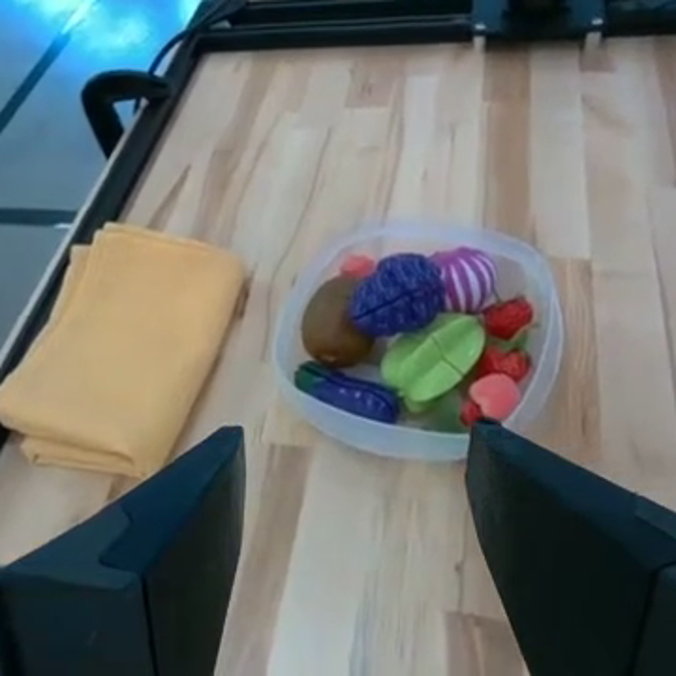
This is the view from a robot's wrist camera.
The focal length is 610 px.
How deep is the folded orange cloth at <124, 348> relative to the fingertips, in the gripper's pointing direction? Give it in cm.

Approx. 31.3 cm

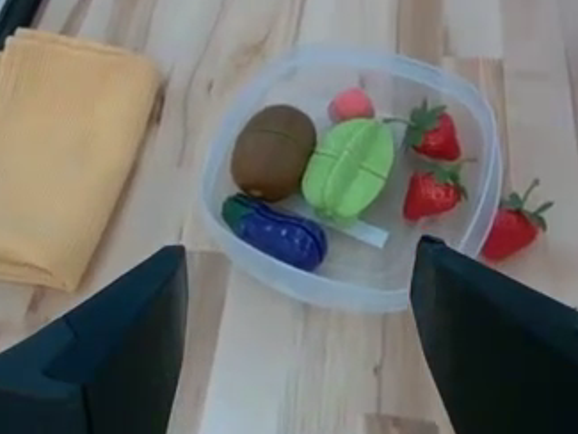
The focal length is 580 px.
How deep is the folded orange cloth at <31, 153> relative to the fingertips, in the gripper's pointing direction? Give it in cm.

Approx. 29.3 cm

